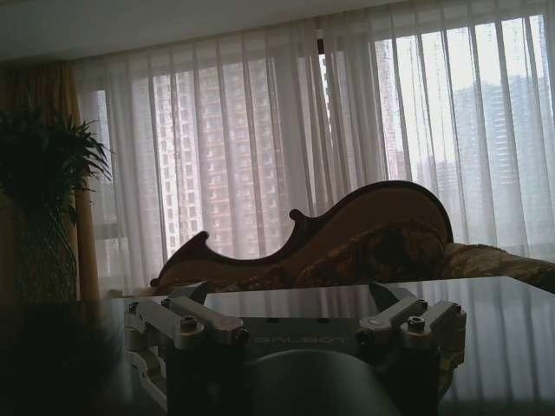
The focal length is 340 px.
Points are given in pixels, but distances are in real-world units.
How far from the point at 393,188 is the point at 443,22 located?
1414 millimetres

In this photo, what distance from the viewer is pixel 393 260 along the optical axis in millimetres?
1479

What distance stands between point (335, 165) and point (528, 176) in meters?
1.248

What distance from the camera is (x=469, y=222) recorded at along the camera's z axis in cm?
224.4

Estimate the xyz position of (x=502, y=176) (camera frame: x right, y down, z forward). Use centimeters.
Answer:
(150.2, -22.4, 221.6)

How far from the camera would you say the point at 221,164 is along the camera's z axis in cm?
249.8

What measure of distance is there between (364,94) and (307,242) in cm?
122.4

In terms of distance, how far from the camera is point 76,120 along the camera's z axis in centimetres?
256.3

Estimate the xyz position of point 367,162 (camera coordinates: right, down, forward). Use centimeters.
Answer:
(65.0, -33.5, 237.1)

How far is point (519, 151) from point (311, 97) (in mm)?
1420

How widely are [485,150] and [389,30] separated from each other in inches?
41.36

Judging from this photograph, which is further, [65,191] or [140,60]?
[140,60]

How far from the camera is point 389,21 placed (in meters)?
2.357

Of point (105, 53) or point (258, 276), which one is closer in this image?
point (258, 276)

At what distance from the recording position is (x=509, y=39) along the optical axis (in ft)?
7.310

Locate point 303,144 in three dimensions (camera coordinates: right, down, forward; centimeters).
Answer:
(20.6, -47.0, 241.5)

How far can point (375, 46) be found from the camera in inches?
93.38

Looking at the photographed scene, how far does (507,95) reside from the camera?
2.221m

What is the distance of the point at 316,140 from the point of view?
240.8 centimetres

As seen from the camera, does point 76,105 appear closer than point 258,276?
No

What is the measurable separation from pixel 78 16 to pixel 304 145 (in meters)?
1.587
